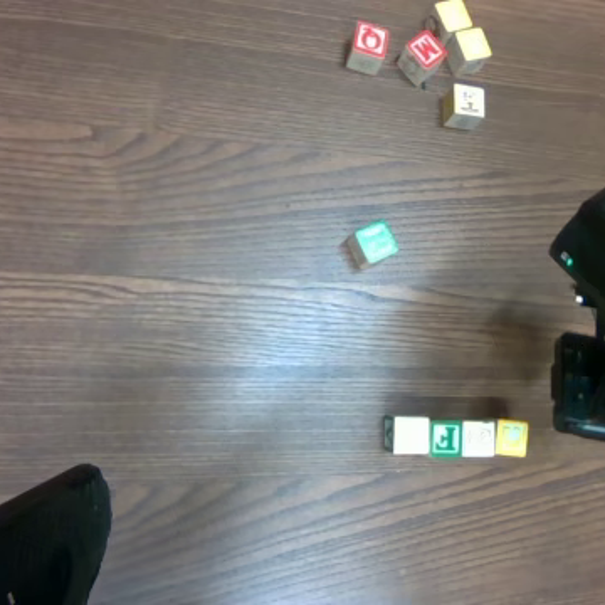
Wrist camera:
Question: Tell me which way, left or right, the TCP should go for the yellow block at pixel x=513, y=431. Tell me briefly.
Answer: Going by the photo, right.

Question: What lateral offset do the fingertips have to make up to be aligned with the green-printed block at pixel x=446, y=429? Give it in millimetres. Tell me briefly.
Answer: My estimate is 49 mm right.

Question: fingertips to the green-printed block at pixel x=446, y=429, forward component along the gripper's axis only? Give it in millimetres. Tell me briefly.
Answer: Around 293 mm to go.

Question: Along the gripper's pointing direction, would the yellow block at pixel x=513, y=431 lie beyond a 160 mm advance?
Answer: yes

